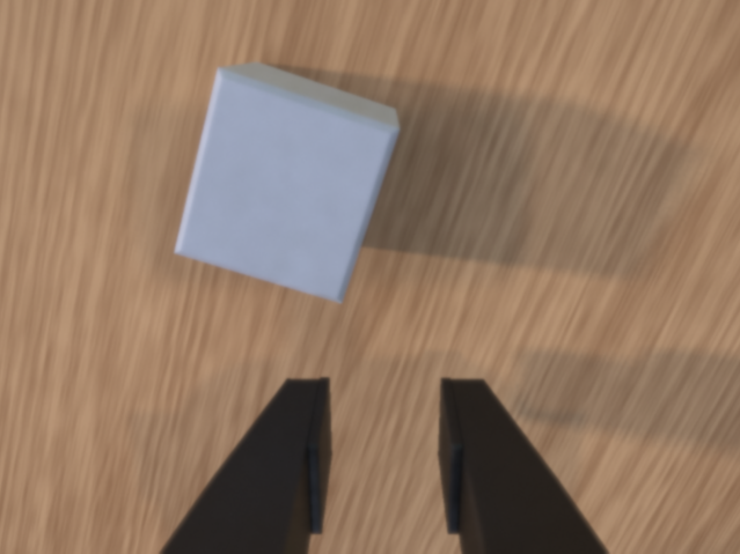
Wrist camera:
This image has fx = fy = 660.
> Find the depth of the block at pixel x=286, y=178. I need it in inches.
The depth is 3.9 inches.
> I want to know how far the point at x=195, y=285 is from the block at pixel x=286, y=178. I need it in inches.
Approximately 2.0 inches.
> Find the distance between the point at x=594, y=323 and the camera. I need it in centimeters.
It's 14.3 centimeters away.
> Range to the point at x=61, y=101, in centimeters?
Close to 13.0 centimeters.
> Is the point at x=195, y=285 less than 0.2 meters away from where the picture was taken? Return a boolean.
True
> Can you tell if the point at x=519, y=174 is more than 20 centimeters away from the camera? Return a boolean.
False
